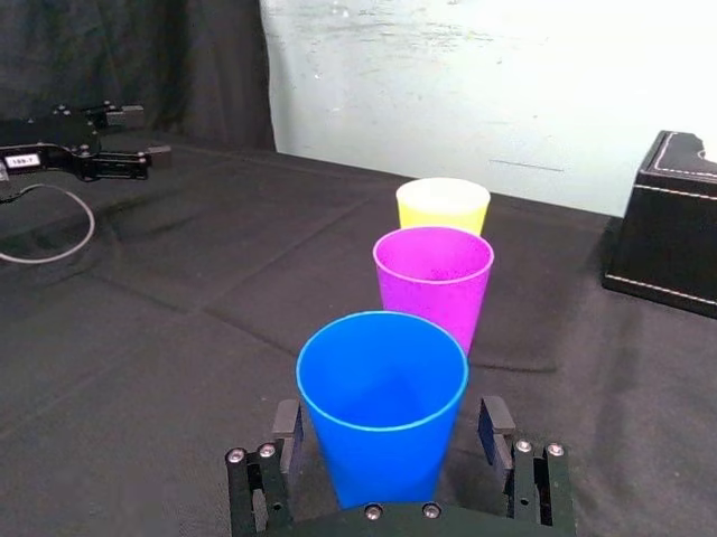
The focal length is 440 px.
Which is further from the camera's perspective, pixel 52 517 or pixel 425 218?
pixel 425 218

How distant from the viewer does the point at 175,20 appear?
31.37 inches

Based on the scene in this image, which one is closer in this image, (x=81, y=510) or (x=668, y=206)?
(x=81, y=510)

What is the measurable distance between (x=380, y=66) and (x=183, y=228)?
0.532 metres

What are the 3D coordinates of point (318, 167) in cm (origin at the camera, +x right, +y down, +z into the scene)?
(-6.2, -15.3, 62.1)

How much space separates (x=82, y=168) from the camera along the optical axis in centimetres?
36.7

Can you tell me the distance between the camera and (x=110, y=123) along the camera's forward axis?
42.8 centimetres

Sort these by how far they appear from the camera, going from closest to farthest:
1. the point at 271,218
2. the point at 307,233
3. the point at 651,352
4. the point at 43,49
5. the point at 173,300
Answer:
the point at 651,352 → the point at 173,300 → the point at 307,233 → the point at 271,218 → the point at 43,49

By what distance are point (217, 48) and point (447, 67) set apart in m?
0.452

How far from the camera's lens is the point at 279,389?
0.265 metres

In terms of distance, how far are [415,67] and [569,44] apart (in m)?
0.254

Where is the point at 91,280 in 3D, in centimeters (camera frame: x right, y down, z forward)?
(-23.5, 0.4, 37.9)

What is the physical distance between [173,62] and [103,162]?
0.564 meters

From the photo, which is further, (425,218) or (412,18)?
(412,18)

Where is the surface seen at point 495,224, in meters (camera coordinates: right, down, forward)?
(0.135, -0.052, 0.448)

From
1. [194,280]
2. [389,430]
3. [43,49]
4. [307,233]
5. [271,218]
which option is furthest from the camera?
[43,49]

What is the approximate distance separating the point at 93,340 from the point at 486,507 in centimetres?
27.6

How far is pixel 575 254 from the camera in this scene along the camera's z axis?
392 millimetres

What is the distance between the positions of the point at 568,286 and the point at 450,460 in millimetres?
195

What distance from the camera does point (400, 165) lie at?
87.9cm

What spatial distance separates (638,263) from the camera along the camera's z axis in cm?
32.1

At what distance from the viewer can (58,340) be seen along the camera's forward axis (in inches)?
12.21

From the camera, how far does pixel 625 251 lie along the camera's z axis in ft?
1.058
